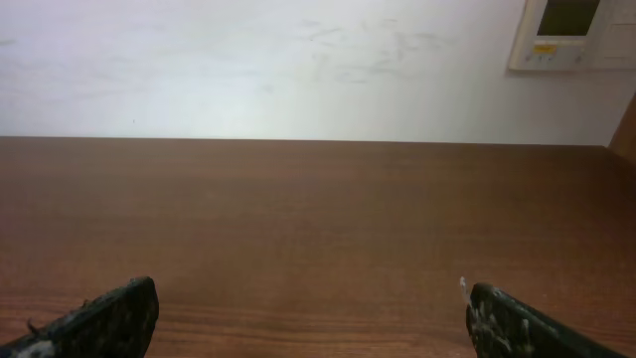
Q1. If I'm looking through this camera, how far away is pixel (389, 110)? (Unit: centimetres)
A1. Pixel (389, 110) sits about 60.0 cm away.

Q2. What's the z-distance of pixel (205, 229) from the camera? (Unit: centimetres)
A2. Close to 38.9 cm.

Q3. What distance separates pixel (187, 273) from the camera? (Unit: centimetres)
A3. Roughly 32.6 cm.

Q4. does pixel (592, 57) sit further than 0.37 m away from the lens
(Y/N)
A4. Y

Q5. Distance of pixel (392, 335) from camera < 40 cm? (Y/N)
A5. Y

